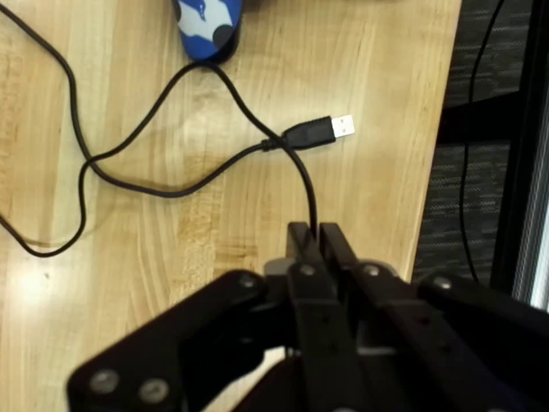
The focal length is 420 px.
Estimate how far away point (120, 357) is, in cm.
8.9
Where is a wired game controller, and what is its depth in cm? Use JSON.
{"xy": [207, 18], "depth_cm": 22.4}
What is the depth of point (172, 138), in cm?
26.7
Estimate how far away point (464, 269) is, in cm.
128.0
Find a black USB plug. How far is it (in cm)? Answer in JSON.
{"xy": [314, 133], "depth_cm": 26.2}
